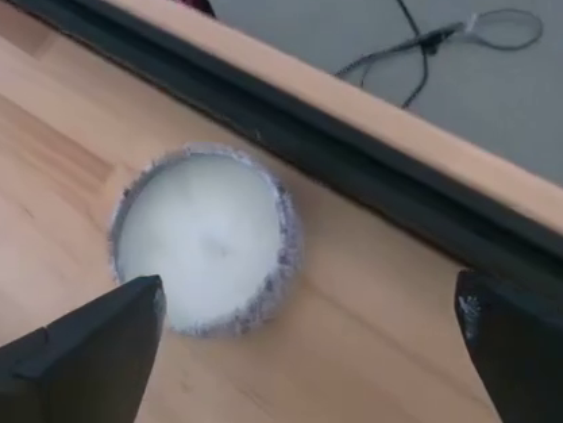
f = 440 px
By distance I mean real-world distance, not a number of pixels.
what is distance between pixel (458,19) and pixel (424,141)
Around 42.9 in
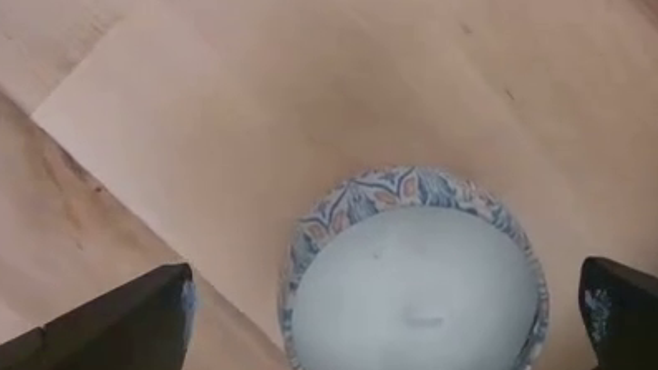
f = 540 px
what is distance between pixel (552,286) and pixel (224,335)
Around 3.7 in
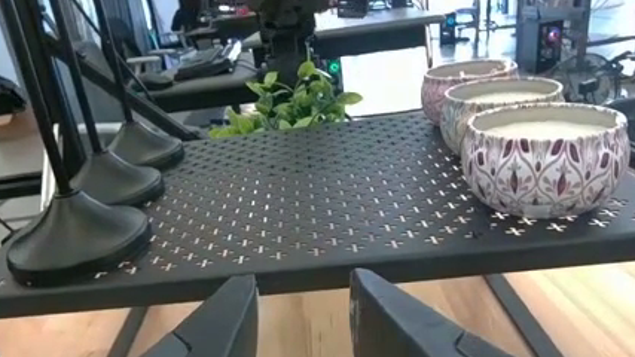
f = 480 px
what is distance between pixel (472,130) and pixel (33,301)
Around 8.1 in
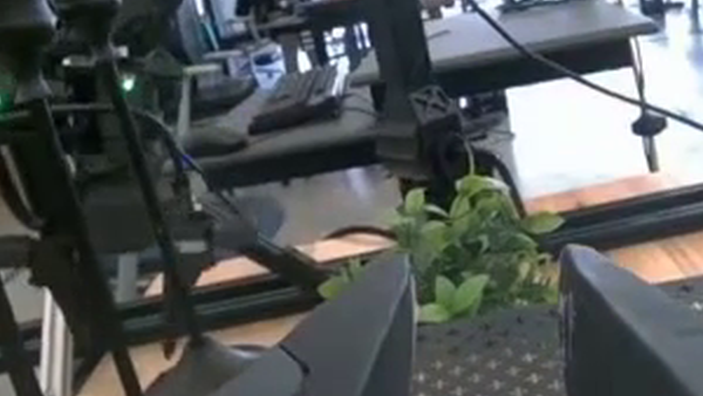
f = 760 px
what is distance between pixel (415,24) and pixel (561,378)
Around 16.5 in
